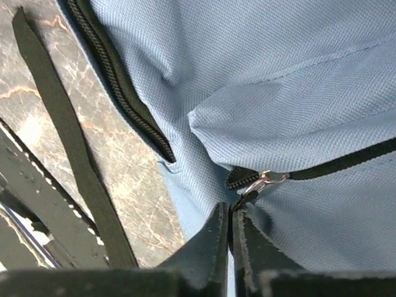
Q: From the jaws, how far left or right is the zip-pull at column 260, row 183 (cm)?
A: 1.3 cm right
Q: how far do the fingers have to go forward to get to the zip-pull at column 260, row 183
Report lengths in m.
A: 0.010 m
